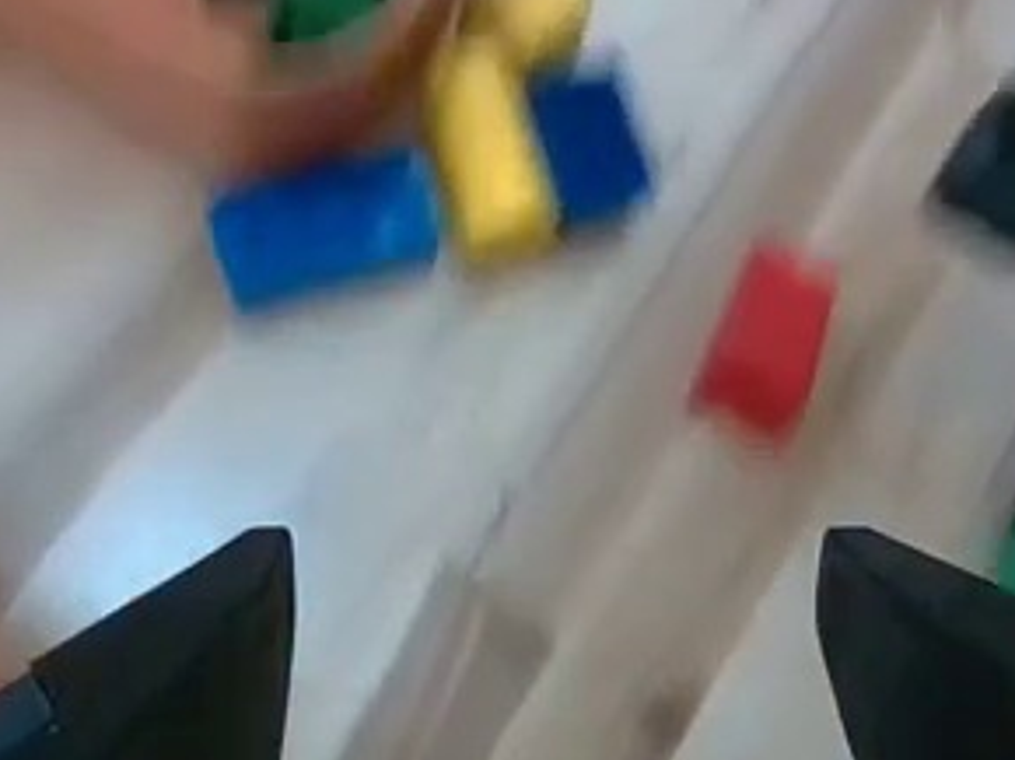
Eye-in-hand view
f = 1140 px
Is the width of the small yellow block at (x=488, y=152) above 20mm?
Yes.
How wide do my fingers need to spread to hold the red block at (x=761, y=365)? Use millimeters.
30mm.
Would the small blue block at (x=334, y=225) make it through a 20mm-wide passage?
No.
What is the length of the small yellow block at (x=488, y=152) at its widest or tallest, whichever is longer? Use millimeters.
67mm.
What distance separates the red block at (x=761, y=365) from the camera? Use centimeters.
32.9cm.
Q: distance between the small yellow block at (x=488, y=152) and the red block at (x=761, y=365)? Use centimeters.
10.1cm.
